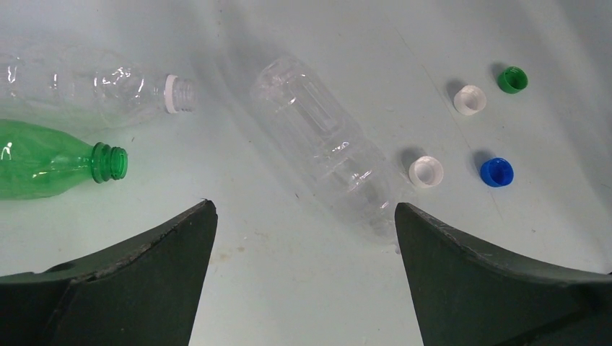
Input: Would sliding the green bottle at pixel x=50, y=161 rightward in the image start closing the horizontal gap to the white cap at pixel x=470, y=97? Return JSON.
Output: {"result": "yes"}
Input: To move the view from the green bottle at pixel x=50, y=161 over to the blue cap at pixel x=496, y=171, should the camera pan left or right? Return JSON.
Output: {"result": "right"}
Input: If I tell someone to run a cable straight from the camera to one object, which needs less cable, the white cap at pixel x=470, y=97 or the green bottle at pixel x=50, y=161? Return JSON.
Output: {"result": "the green bottle"}
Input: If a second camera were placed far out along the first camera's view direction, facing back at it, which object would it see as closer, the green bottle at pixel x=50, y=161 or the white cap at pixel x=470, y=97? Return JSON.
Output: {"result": "the white cap"}
